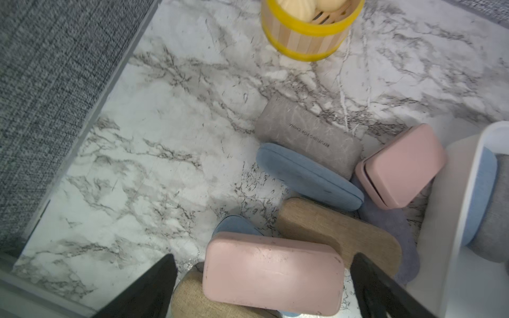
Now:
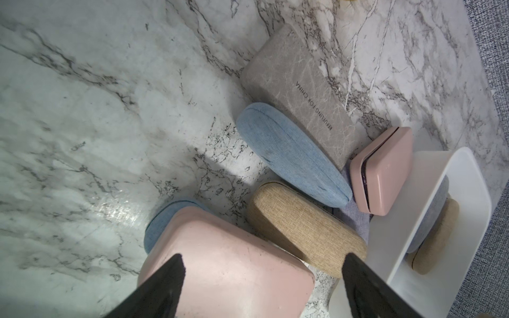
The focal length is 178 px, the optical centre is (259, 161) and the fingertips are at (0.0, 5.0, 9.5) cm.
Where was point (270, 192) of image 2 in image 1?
[289, 204]
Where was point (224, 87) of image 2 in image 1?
[247, 141]
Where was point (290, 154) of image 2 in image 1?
[291, 170]
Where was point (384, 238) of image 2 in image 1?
[435, 235]
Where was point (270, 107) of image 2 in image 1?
[270, 144]
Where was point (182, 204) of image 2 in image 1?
[227, 219]
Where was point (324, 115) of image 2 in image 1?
[319, 138]
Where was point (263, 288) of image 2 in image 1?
[284, 273]
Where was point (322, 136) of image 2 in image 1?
[322, 153]
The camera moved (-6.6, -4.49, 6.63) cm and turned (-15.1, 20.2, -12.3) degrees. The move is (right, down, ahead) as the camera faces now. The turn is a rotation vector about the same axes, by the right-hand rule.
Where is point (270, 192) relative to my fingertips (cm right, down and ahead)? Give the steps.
Same point in image 1: (289, 204)
Lens distortion: small
Corrected for the turn = (289, 204) rotated by (15.1, -20.2, 12.3) degrees = (221, 155)
Disparity in x = 221 - 270 = -49 px
Pixels from centre = 221 - 259 = -38 px
Depth = (focal length * move right - pixels from centre * move ahead) / disparity = (178 * (-6.6) - (-38) * 6.63) / (-49) = (-1174.8 - (-251.94)) / (-49) = -922.86 / (-49) = 18.8 cm
Right of the camera ≈ 1.2 cm
Down from the camera ≈ 3.0 cm
From the fingertips = (right, down, depth) - fingertips = (1.2, 3.0, 18.8) - (0.0, 5.0, 9.5) = (1.2, -2.0, 9.3) cm
Between the fingers? no
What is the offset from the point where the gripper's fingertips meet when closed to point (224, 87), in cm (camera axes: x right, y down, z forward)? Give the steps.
Same point in image 1: (247, 141)
Lens distortion: small
Corrected for the turn = (247, 141) rotated by (15.1, -20.2, 12.3) degrees = (187, 76)
Disparity in x = 187 - 224 = -37 px
Pixels from centre = 187 - 259 = -72 px
Depth = (focal length * move right - pixels from centre * move ahead) / disparity = (178 * (-6.6) - (-72) * 6.63) / (-37) = (-1174.8 - (-477.36)) / (-37) = -697.44 / (-37) = 18.8 cm
Right of the camera ≈ -3.7 cm
Down from the camera ≈ -7.4 cm
From the fingertips = (right, down, depth) - fingertips = (-3.7, -7.4, 18.8) - (0.0, 5.0, 9.5) = (-3.7, -12.4, 9.3) cm
Between the fingers? no
